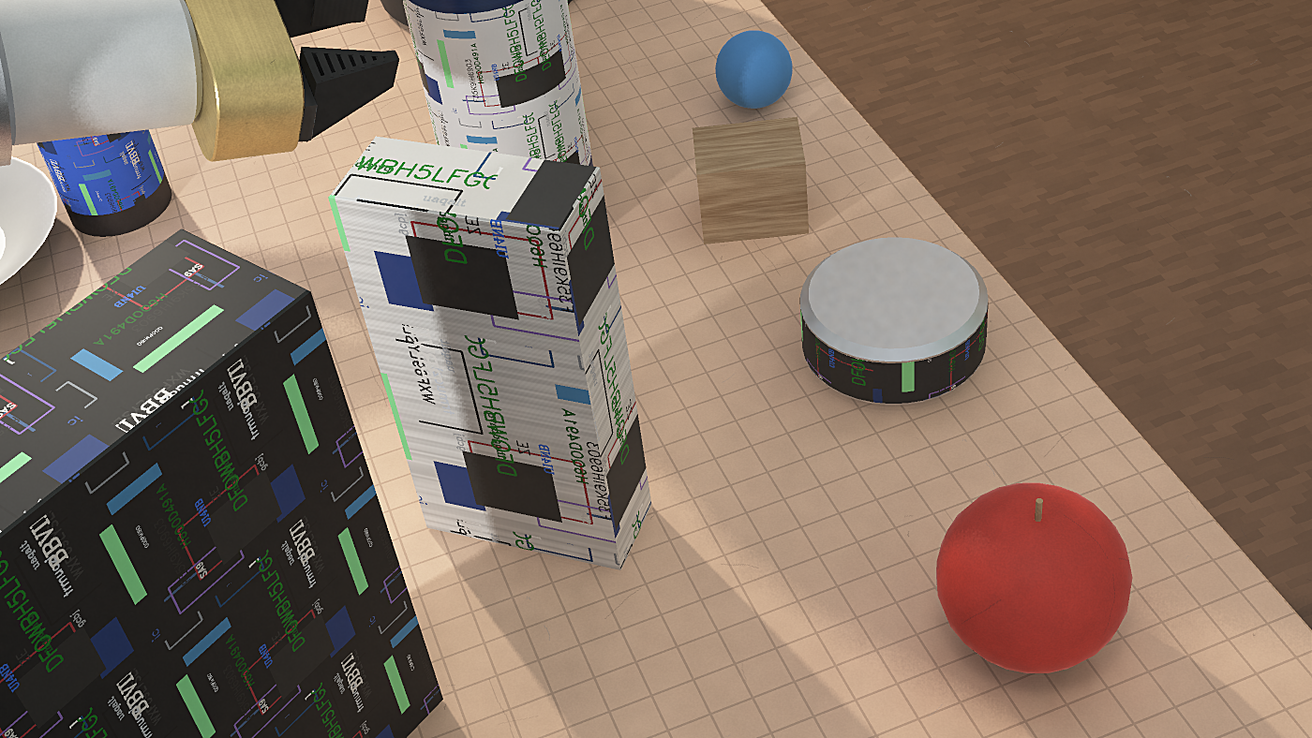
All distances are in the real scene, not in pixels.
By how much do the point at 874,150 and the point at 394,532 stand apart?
0.342 meters

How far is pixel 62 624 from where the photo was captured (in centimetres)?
47.0

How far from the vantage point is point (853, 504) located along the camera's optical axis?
0.702m

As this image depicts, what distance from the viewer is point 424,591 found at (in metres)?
0.691

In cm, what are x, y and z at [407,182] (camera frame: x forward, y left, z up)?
(59.2, 9.0, 6.7)

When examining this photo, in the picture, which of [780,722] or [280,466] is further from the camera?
[780,722]

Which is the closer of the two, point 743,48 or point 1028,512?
point 1028,512

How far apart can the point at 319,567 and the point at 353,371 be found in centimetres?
25.2

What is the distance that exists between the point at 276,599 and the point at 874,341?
11.77 inches

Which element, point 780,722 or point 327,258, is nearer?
point 780,722

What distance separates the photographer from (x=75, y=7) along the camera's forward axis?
0.628 metres

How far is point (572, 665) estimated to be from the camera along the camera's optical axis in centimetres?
65.6

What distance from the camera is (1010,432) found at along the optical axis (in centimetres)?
72.3

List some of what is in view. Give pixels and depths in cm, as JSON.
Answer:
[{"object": "can", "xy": [894, 320], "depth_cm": 73.1}, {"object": "ball", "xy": [753, 69], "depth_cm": 89.1}]

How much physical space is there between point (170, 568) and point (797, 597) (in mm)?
269

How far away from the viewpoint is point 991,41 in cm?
212.5

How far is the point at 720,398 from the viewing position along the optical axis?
757mm

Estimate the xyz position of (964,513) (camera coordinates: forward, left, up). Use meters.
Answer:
(0.620, -0.117, -0.055)
